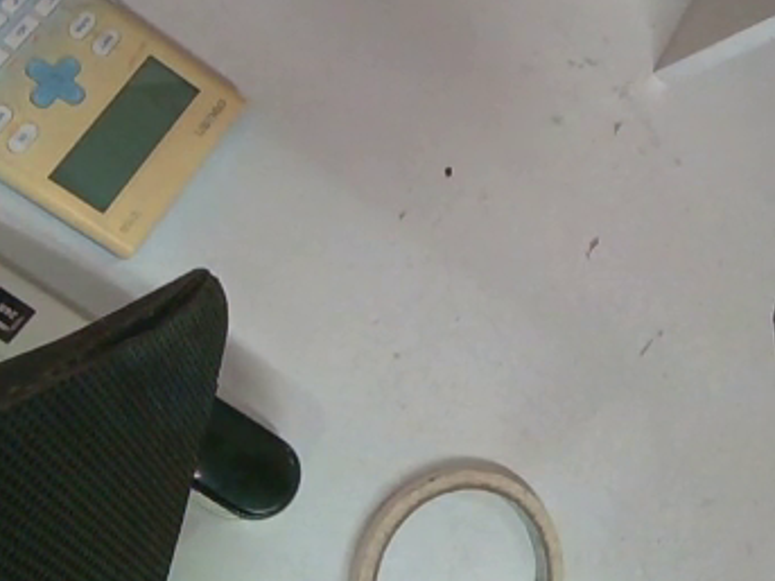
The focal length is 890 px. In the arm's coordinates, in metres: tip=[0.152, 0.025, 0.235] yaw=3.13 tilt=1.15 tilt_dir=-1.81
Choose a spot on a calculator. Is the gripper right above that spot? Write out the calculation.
Calculator: pixel (14, 62)
Where the gripper would land: (238, 341)
Offset right in the picture ~ -0.087 m
Offset up in the picture ~ 0.096 m
Picture right, in the arm's axes = (cos(yaw), sin(yaw)) = (cos(3.13), sin(3.13)) = (-1.000, 0.012)
Picture up, in the arm's axes = (-sin(yaw), cos(yaw)) = (-0.012, -1.000)
Move = offset right * picture right + offset up * picture up = -0.087 * (-1.000, 0.012) + 0.096 * (-0.012, -1.000) = (0.086, -0.097) m
Target = tip + move = (0.152, 0.025) + (0.086, -0.097) = (0.238, -0.072) m
Distance to move = sqrt(0.086**2 + (-0.097)**2) = 0.130 m
Lined up (within 0.02 m)? 0.130 >= 0.02, so no
